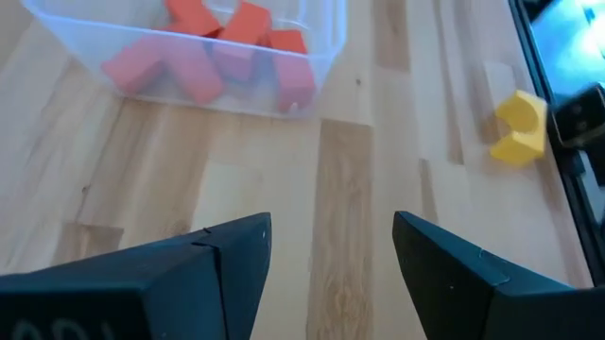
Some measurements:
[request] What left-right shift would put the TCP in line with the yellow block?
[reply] right: 17.6 cm
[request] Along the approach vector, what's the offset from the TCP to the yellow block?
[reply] 16.2 cm
